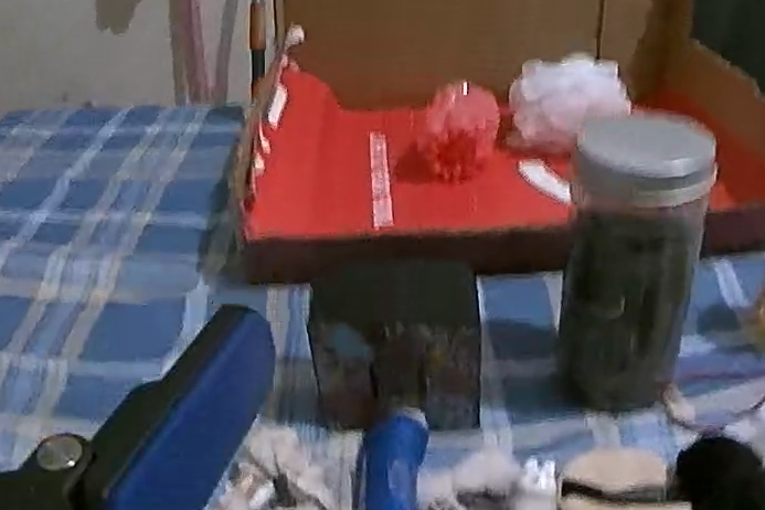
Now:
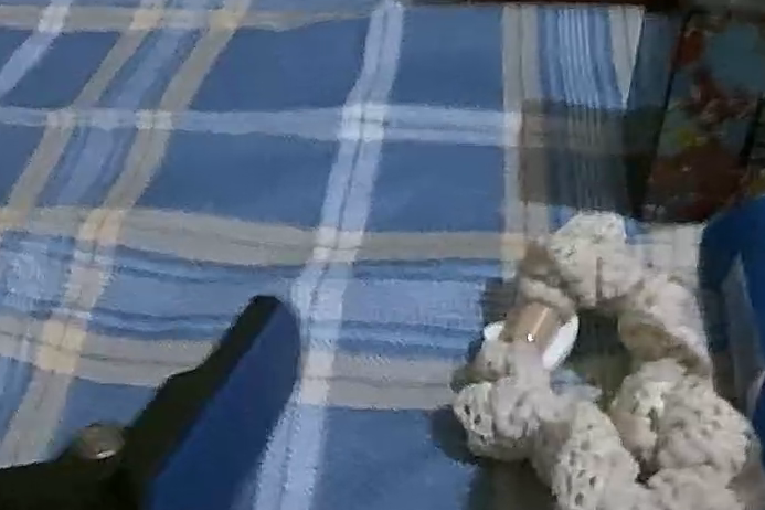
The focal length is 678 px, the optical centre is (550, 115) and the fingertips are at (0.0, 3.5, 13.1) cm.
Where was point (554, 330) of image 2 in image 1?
[256, 488]
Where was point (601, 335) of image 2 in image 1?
[291, 492]
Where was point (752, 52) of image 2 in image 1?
[352, 338]
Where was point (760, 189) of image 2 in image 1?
[392, 410]
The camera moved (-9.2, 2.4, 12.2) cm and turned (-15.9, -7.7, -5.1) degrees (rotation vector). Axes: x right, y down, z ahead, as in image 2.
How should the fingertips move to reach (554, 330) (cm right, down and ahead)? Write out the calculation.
Match in image 1: (256, 488)
Lens distortion: too large to triangulate
Depth by eye ~ 13.3 cm
Right of the camera ~ 0.1 cm
Down from the camera ~ 4.4 cm
Offset = (right, down, depth) - fingertips = (0.1, 4.4, 13.3) - (0.0, 3.5, 13.1) = (0.1, 0.9, 0.2) cm
Between the fingers? yes
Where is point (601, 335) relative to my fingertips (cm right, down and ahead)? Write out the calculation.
Match in image 1: (291, 492)
Lens distortion: too large to triangulate
Depth by eye ~ 14.7 cm
Right of the camera = (x - centre x) * depth / focal length = (601 - 550) * 14.7 / 678 = 1.1 cm
Down from the camera = (y - centre y) * depth / focal length = (335 - 115) * 14.7 / 678 = 4.8 cm
Offset = (right, down, depth) - fingertips = (1.1, 4.8, 14.7) - (0.0, 3.5, 13.1) = (1.1, 1.3, 1.6) cm
Between the fingers? no
